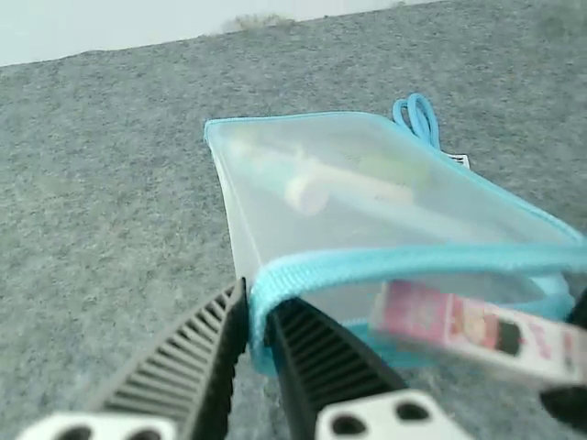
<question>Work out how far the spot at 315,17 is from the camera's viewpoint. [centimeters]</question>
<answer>Around 40.2 cm.</answer>
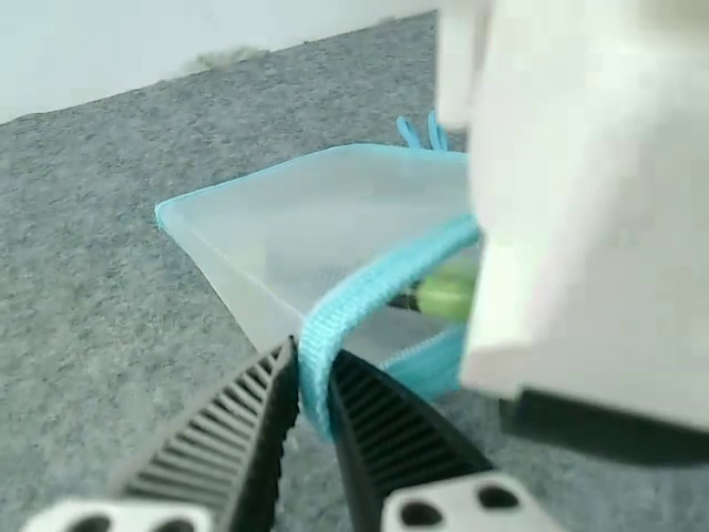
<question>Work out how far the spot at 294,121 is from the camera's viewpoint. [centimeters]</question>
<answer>Around 34.8 cm.</answer>
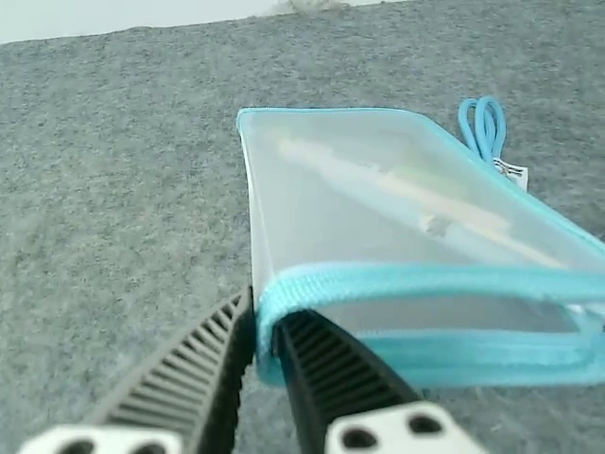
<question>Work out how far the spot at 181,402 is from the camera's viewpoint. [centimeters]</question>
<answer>Around 8.3 cm.</answer>
